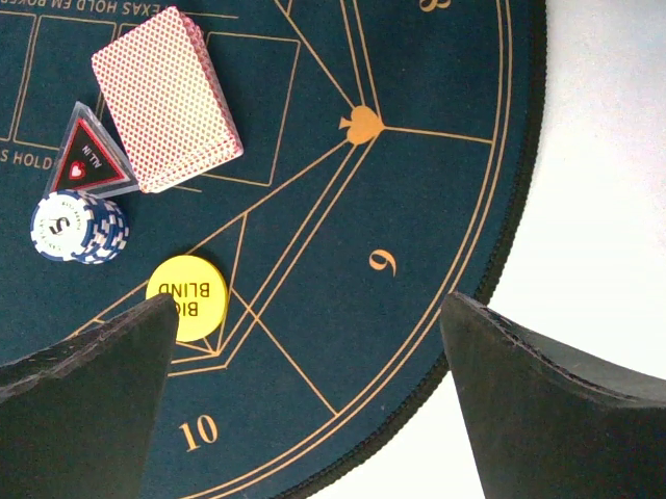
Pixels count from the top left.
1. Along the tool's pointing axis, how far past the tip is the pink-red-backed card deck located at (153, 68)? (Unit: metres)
~0.170 metres
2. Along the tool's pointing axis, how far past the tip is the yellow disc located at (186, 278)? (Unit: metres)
~0.073 metres
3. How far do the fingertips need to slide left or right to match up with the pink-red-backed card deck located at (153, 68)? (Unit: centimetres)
9.1 centimetres to the left
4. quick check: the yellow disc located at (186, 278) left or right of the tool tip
left
